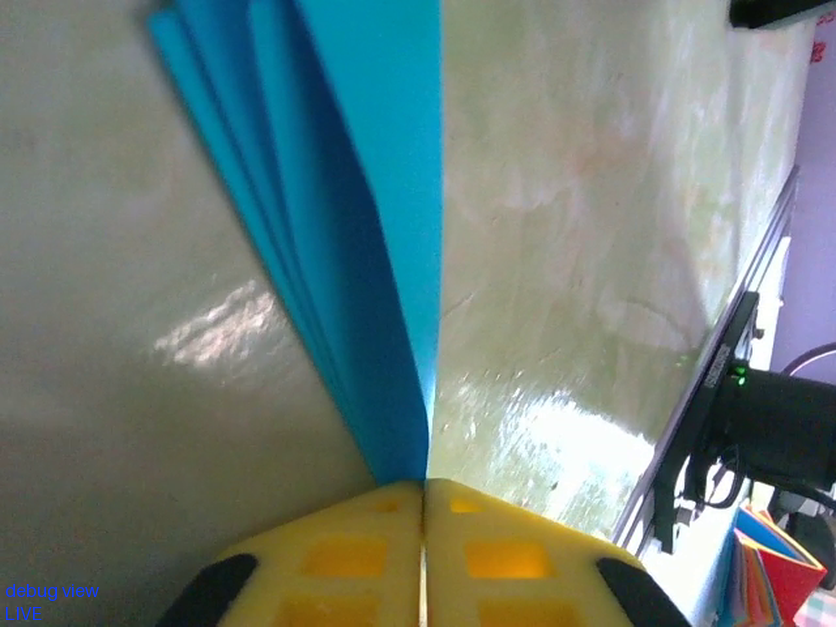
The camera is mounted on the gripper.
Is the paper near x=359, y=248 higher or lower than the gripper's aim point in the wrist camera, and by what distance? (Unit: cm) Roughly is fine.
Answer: 4 cm up
